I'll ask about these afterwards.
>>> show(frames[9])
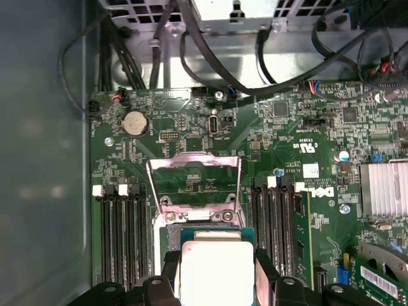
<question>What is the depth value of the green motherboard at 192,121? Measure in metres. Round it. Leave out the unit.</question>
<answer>0.21</answer>
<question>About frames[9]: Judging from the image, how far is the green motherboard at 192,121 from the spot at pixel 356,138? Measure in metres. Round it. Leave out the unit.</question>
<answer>0.14</answer>
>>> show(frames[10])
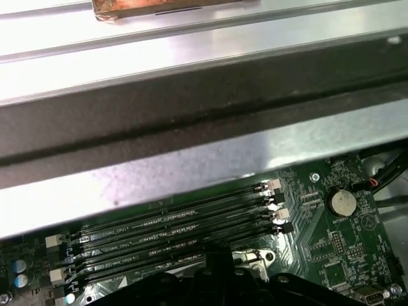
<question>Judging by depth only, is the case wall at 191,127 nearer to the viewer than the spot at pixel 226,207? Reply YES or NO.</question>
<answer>YES</answer>
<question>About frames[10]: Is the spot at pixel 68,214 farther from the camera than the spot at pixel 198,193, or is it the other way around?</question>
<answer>spot at pixel 198,193</answer>
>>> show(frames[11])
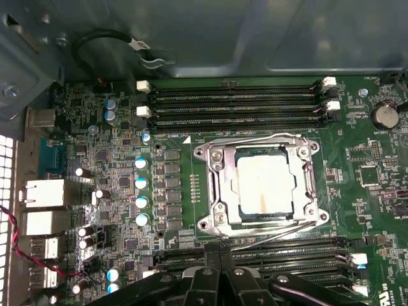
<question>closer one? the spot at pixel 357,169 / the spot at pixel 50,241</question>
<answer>spot at pixel 50,241</answer>
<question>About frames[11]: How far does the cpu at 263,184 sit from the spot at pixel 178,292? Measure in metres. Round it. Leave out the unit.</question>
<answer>0.11</answer>
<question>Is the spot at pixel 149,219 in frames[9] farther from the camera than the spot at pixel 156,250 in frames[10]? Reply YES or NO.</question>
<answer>YES</answer>
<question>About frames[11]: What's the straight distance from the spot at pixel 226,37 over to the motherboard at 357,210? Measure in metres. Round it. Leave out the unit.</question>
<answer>0.17</answer>
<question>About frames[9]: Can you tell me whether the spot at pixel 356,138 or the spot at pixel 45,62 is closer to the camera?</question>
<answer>spot at pixel 45,62</answer>
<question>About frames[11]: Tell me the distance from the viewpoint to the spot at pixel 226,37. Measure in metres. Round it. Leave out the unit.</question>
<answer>0.17</answer>
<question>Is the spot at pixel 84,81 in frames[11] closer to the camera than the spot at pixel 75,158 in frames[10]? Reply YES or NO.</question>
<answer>NO</answer>
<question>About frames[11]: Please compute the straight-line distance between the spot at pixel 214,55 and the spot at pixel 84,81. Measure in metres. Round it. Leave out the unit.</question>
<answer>0.11</answer>
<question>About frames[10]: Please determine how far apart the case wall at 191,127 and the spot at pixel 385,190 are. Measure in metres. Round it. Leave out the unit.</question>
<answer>0.24</answer>
